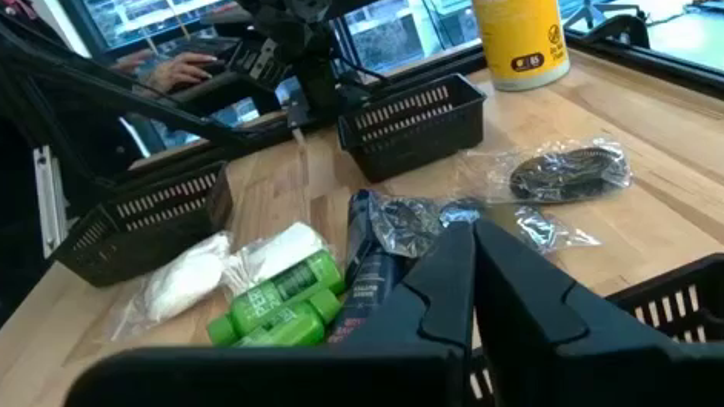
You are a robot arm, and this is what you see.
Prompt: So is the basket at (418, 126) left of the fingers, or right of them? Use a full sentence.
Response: Relative to the gripper, the basket at (418, 126) is on the left.

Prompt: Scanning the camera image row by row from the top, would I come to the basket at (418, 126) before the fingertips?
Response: Yes.

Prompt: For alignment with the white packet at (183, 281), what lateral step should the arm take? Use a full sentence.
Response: Measured left/right from the fingertips, the white packet at (183, 281) sits 8.6 in to the left.

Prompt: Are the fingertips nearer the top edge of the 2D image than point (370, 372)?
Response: Yes.

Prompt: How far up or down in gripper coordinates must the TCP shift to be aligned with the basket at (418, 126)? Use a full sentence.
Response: The up/down offset of the basket at (418, 126) from the tool axis, in the gripper frame, is 3.8 in down.

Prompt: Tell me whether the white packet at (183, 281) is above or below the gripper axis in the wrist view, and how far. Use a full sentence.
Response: The gripper's vertical error to the white packet at (183, 281), expressed in its own frame, is 7.6 in down.

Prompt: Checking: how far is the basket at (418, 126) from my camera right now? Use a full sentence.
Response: The distance from the camera to the basket at (418, 126) is 19.9 in.

